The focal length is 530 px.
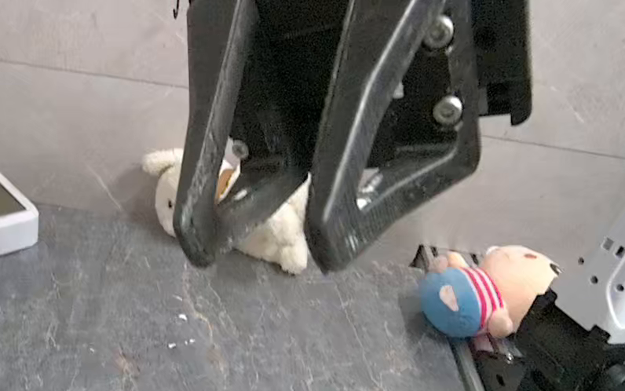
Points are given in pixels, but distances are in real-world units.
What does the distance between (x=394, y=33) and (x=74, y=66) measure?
27.29 inches

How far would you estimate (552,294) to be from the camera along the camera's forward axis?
0.52 meters

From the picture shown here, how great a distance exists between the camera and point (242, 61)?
0.503 feet

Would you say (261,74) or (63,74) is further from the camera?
(63,74)

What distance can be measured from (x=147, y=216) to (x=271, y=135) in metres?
0.64

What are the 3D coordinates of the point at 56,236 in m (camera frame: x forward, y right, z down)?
(0.668, -0.353, 0.052)

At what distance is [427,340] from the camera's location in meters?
0.67

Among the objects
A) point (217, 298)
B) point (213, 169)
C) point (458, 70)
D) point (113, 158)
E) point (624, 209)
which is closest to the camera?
point (213, 169)

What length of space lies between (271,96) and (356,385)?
18.29 inches

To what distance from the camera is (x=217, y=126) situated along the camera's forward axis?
0.14 meters

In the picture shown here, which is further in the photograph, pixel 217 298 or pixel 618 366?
pixel 217 298

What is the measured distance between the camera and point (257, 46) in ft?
0.54

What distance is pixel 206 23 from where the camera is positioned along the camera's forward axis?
15.7cm

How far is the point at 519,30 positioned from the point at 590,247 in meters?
0.38

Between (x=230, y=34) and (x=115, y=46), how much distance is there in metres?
0.62

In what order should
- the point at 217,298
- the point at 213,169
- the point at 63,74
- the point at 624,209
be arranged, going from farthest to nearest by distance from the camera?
the point at 63,74, the point at 217,298, the point at 624,209, the point at 213,169

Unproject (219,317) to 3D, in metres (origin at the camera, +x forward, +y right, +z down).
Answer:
(0.615, -0.115, 0.135)

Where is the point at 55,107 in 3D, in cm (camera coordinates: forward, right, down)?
(72.6, -38.2, -12.3)

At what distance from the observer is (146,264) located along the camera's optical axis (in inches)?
26.23

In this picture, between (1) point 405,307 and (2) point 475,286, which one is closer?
(2) point 475,286

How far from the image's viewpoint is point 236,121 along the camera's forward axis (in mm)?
169

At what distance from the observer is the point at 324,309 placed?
67.4cm

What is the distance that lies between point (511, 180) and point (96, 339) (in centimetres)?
60.1
